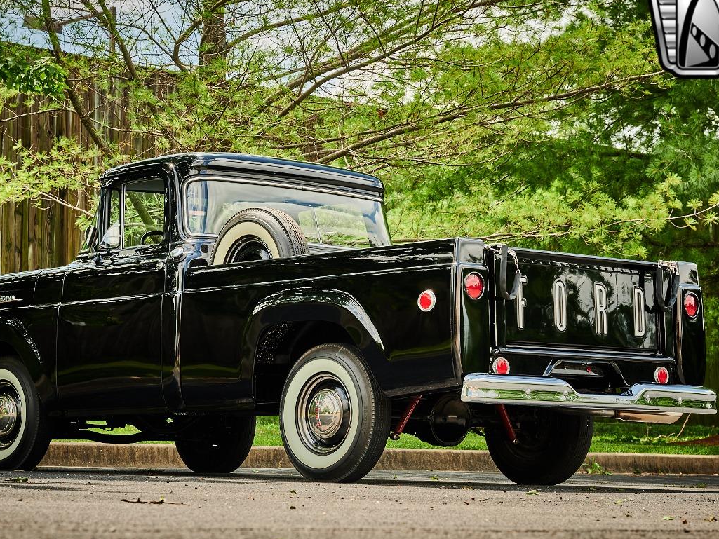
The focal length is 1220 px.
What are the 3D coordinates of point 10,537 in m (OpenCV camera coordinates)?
(-1.20, 0.93, 4.18)

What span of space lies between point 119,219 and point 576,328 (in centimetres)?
368

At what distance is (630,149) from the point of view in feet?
52.2

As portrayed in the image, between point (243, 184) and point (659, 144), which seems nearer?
point (243, 184)

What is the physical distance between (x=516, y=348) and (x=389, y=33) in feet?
18.5

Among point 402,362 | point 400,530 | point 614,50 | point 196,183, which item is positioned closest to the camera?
point 400,530

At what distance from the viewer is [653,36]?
13.2 m

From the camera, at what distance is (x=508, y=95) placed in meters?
12.5

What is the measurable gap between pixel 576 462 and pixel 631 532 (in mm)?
3560

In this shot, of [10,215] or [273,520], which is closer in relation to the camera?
[273,520]

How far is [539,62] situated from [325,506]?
772cm

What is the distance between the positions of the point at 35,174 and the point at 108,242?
4.73 m

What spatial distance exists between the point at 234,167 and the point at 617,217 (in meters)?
5.37

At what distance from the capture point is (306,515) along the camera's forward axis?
17.4 feet

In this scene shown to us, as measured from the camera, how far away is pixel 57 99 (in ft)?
40.6

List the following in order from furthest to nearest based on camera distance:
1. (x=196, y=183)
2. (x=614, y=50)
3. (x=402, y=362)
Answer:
1. (x=614, y=50)
2. (x=196, y=183)
3. (x=402, y=362)

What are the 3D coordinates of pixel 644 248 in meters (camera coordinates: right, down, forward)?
(2.99, -0.22, 12.89)

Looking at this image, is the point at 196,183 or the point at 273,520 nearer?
the point at 273,520

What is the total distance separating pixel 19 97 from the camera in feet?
47.0

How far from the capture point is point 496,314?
277 inches

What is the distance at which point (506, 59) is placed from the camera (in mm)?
12317

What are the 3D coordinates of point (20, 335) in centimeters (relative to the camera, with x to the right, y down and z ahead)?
(-257, 50, 920)

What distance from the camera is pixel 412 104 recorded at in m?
12.3
